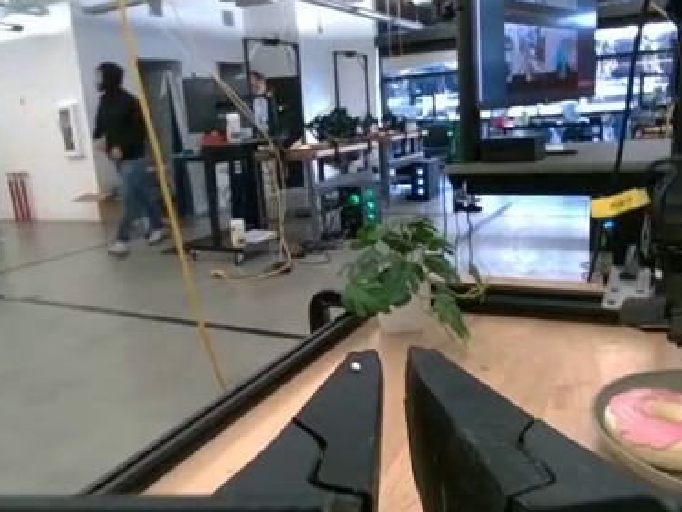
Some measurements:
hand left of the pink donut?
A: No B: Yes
B: Yes
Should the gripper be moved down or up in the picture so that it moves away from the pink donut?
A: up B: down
A: up
